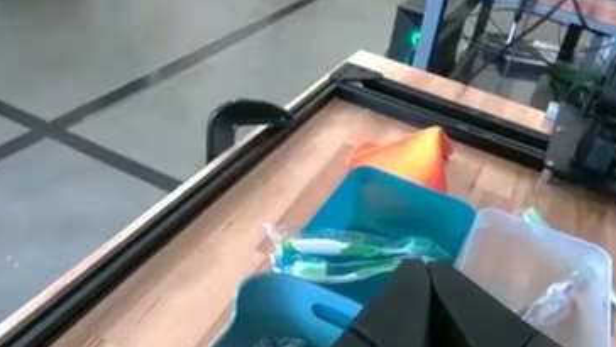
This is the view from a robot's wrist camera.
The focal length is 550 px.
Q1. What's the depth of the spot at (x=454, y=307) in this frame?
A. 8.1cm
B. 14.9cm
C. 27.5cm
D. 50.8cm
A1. A

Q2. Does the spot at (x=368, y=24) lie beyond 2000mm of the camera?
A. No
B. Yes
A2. B

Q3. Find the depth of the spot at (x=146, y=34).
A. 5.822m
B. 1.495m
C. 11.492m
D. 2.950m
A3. D

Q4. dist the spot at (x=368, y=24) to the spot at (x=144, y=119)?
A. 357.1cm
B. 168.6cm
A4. B

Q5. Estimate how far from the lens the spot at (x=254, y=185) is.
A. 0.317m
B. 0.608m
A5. B

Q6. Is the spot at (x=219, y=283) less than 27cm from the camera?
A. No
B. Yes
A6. A

